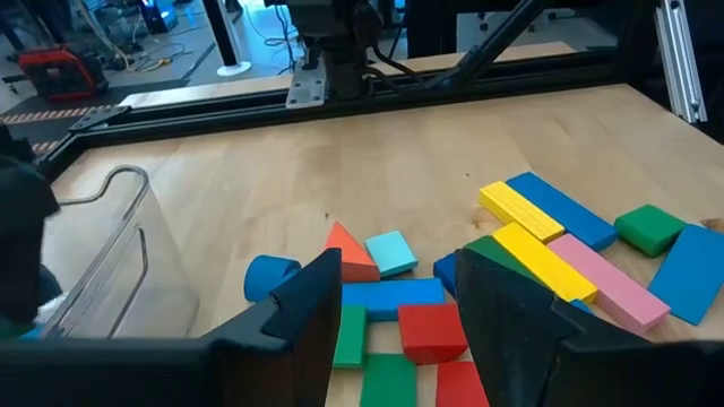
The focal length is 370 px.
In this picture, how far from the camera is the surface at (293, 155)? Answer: 41.6 centimetres
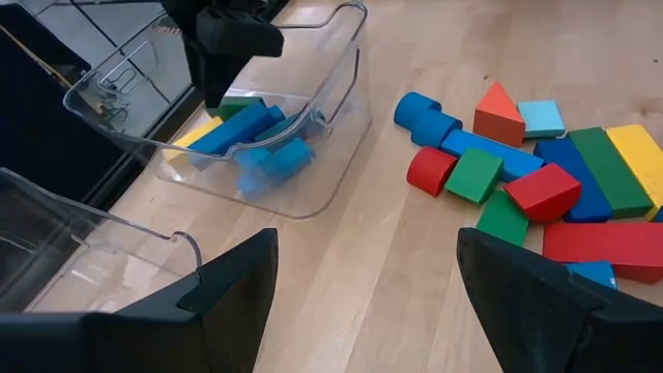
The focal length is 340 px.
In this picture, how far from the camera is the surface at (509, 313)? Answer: 7.8 centimetres
